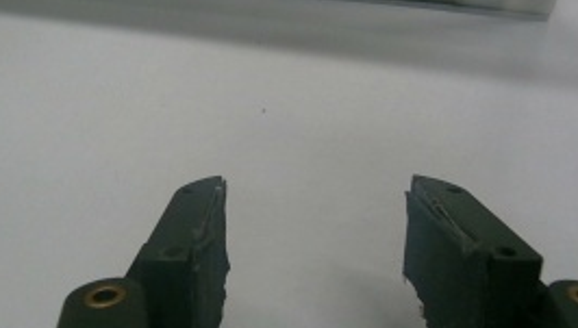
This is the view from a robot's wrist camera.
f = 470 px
The z-distance from the camera to the point at column 222, row 114 is 7.0 inches.
For the point at column 318, row 77 versus the point at column 470, row 307, the deeper object is the point at column 318, row 77.
From the lens, the point at column 177, row 61 is about 8.0 inches away.
